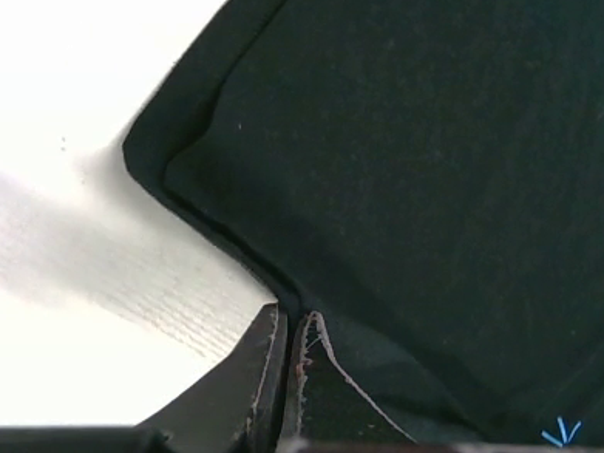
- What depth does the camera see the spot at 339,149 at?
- I'd estimate 27.0 centimeters.
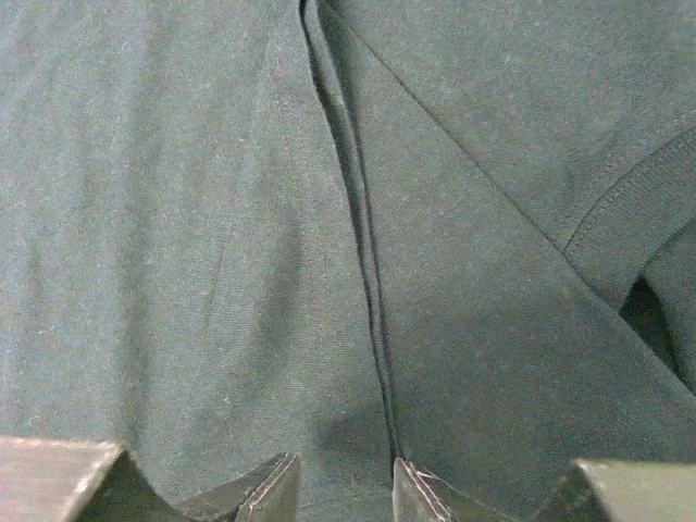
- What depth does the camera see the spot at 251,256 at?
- I'd estimate 15.9 centimeters.
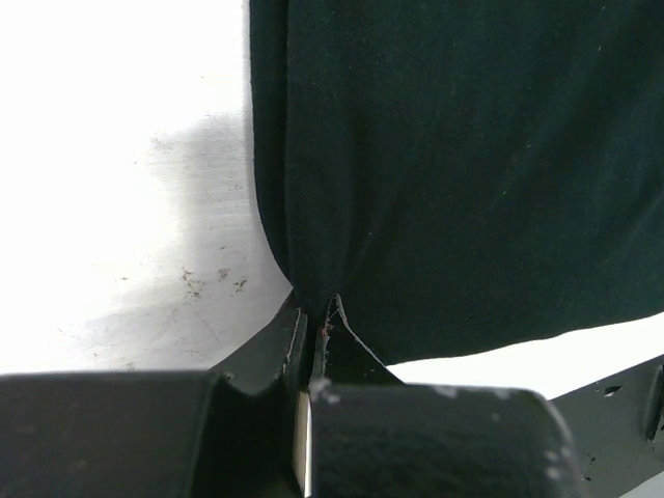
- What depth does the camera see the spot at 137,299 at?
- I'd estimate 13.3 centimeters.
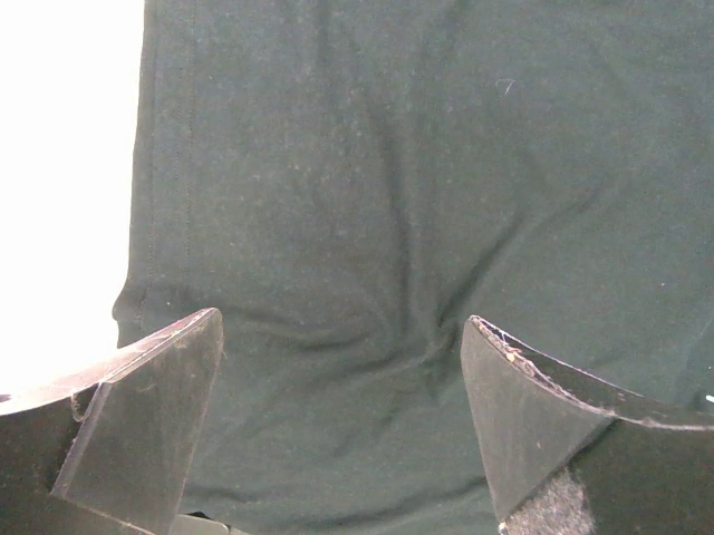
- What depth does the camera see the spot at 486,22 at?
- I'd estimate 25.4 centimeters.
